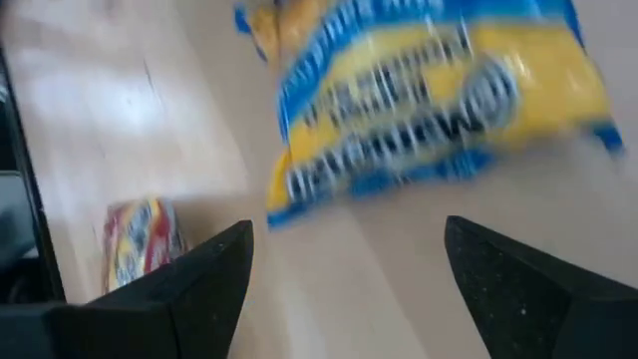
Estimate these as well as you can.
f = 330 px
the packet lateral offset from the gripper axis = Right by 3 cm.
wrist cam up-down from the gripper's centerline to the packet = Up by 5 cm.
